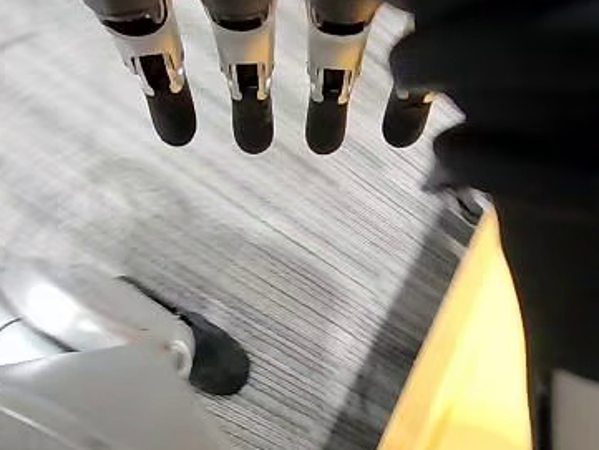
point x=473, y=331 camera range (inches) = 18
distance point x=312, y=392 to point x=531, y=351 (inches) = 22
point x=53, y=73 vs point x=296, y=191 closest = point x=53, y=73
